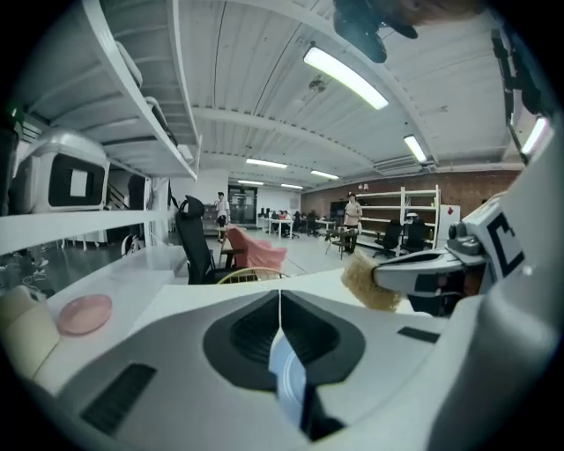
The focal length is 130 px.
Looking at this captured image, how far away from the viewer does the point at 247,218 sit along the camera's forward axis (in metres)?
5.399

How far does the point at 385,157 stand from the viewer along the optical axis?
3031 millimetres

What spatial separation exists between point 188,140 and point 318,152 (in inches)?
130.46

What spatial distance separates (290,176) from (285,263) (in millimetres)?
3739

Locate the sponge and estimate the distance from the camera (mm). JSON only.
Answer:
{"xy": [369, 280], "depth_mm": 148}

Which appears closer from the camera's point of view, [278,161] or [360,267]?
[360,267]

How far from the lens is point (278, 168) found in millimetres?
4762

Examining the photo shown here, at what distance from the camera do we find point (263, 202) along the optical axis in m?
5.297

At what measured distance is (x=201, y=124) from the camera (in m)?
2.104

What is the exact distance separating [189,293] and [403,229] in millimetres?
4529

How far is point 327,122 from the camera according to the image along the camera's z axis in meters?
2.141

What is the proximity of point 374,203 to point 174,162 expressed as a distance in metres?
5.273

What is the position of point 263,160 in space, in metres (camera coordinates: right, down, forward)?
(-0.487, -1.800, 3.397)

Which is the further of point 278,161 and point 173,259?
point 278,161

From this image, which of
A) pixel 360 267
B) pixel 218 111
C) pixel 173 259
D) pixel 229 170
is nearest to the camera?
pixel 360 267

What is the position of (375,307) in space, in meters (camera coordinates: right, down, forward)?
(0.128, 0.110, 0.143)

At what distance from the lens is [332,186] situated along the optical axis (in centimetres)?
513.7

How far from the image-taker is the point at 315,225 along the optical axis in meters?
5.552
